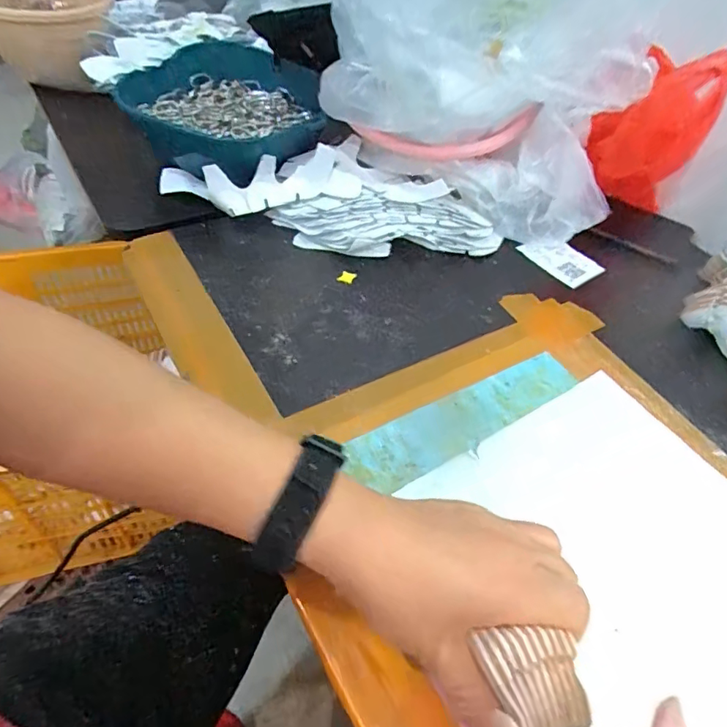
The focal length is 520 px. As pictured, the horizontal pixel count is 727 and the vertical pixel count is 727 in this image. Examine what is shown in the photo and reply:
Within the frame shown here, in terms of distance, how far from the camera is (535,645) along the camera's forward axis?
24.1cm

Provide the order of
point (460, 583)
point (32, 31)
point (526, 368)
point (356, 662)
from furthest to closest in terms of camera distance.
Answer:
point (32, 31) > point (526, 368) > point (356, 662) > point (460, 583)

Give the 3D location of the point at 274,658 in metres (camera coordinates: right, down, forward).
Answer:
(-0.154, 0.511, 0.897)

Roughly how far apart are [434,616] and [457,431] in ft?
0.578

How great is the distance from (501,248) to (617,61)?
0.666 ft

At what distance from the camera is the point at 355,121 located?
0.546 m

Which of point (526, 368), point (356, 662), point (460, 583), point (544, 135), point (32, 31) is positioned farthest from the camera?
point (32, 31)

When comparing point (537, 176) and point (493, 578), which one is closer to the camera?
point (493, 578)

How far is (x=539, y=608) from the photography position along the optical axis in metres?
0.244

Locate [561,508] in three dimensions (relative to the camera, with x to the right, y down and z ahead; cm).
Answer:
(14.0, 10.3, 36.2)

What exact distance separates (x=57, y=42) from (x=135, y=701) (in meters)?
0.755

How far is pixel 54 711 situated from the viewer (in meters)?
0.398

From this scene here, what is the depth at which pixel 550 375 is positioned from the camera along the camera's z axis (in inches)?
17.92

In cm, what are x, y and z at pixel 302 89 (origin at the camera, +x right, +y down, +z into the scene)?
(-7.5, -34.0, 64.1)

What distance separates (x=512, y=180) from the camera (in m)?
0.555

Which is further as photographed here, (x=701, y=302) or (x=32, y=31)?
(x=32, y=31)

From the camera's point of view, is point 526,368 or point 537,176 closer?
point 526,368

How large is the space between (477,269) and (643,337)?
0.182 metres

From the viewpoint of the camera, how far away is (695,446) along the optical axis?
41.1cm

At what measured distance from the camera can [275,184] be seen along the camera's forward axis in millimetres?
554

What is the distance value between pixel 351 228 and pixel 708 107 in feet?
1.173

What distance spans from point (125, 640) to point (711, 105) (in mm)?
716

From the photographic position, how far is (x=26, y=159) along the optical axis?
4.992 feet
